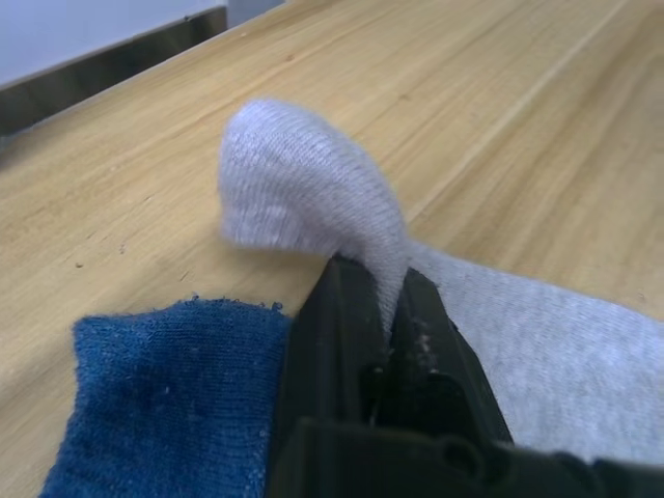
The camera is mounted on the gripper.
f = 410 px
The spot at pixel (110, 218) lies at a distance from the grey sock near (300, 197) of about 0.09 m.
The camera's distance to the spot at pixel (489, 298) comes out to 0.11 m.
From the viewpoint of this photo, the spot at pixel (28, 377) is 0.11 m away.
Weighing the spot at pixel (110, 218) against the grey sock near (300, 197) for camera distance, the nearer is the grey sock near (300, 197).
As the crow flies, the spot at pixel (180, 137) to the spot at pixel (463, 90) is 0.12 m.
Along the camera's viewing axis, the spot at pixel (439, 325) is 0.07 m out.
